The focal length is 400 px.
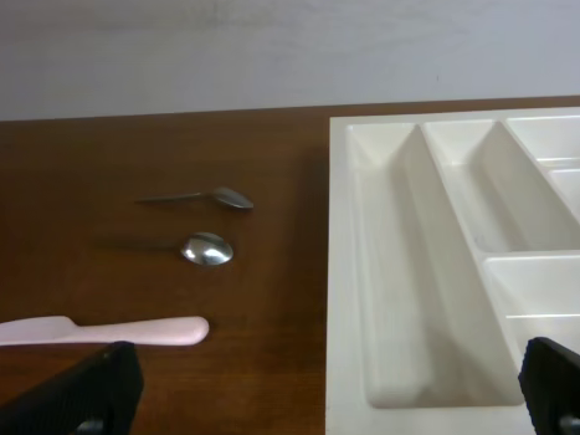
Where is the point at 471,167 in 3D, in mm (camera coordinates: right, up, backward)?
(188, 52, -400)

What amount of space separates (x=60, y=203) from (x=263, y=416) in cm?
33.0

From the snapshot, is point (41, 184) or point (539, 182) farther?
point (41, 184)

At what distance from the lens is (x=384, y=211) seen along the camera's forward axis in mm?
367

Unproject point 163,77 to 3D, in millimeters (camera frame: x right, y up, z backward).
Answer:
(-173, 193, -577)

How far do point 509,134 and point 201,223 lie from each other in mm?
298

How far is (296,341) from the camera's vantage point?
10.54 inches

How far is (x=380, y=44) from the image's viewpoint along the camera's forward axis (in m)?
0.518

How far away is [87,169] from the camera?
49.6 centimetres

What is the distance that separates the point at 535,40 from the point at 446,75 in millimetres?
120

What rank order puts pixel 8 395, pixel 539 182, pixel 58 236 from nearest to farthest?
pixel 8 395 < pixel 539 182 < pixel 58 236

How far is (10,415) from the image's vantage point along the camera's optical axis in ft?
0.216

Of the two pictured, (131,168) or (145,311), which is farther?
(131,168)

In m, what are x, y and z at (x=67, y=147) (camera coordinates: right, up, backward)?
(-0.284, 0.090, -0.550)

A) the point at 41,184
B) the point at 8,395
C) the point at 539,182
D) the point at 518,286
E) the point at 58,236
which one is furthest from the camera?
the point at 41,184

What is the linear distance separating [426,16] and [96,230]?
1.484ft

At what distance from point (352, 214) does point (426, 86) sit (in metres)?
0.348

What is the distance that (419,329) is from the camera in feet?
0.855

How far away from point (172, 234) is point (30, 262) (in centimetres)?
11.8

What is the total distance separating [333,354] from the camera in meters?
0.195

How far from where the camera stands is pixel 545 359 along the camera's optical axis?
0.262 feet

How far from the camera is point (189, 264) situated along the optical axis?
0.342 meters

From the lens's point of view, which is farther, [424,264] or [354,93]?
[354,93]
